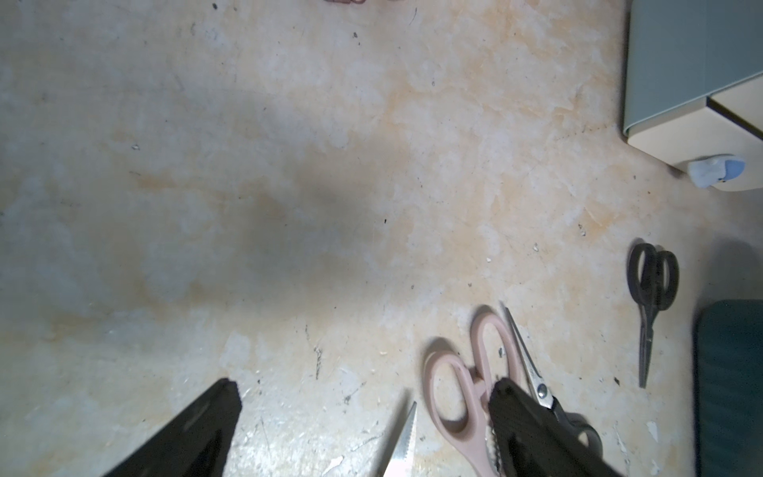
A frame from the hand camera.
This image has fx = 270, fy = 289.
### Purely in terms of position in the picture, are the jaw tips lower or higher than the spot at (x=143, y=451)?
Higher

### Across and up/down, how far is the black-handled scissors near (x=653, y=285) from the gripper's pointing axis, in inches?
Right 9.8 in, down 2.1 in

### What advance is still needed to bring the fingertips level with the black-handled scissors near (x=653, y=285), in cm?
13.1 cm

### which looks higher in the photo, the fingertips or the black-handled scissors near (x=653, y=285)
The black-handled scissors near (x=653, y=285)

